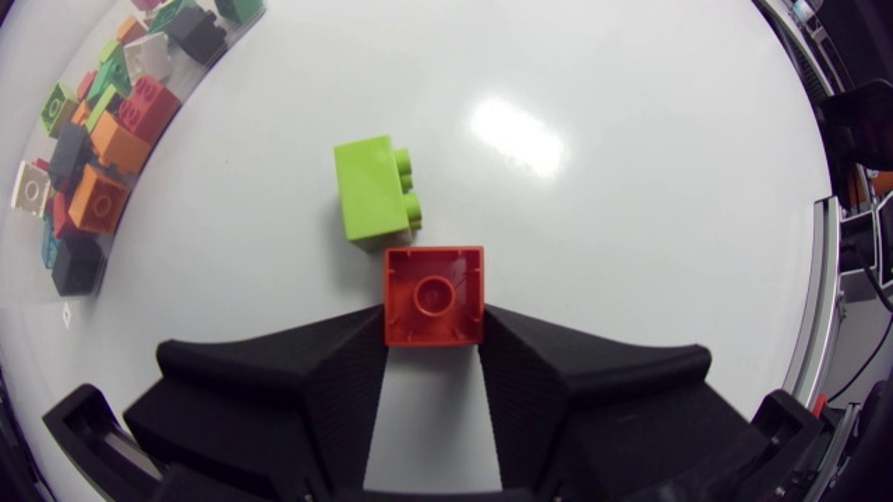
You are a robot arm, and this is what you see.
### is the red duplo brick located at (x=434, y=294) thinner than 20 millimeters across
No.

### How far is the red duplo brick located at (x=434, y=294) from me, looking through this camera in millimeters?
100 millimeters.

### Please report the distance between the lens and the lime green brick located at (x=373, y=188). Give it in millimeters.
94 millimeters.

